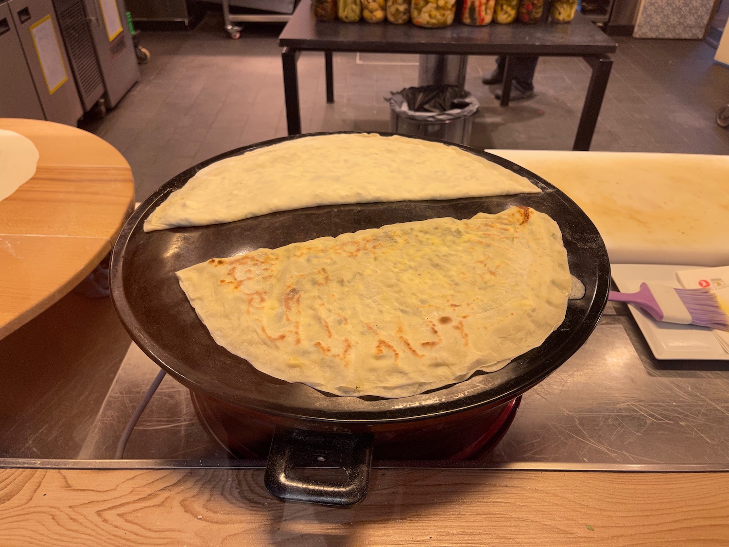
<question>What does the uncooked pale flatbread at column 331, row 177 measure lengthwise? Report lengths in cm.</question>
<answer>It's about 51.5 centimetres long.</answer>
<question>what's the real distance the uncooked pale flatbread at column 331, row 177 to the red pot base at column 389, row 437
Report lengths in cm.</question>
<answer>35.6 centimetres or so.</answer>
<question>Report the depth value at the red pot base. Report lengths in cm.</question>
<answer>Roughly 63.8 centimetres from the viewpoint.</answer>
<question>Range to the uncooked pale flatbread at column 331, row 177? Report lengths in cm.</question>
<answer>It's 83.0 centimetres away.</answer>
